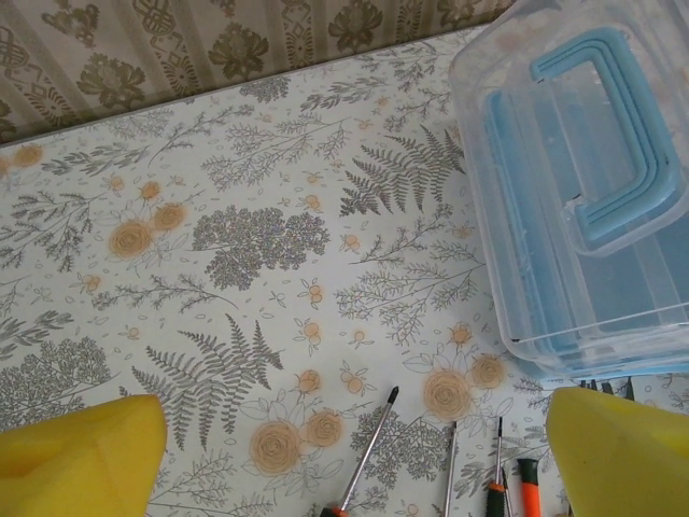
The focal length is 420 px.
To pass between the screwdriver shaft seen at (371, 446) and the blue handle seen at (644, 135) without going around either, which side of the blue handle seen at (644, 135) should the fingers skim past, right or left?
left

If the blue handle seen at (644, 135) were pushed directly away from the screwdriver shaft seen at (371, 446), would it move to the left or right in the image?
right

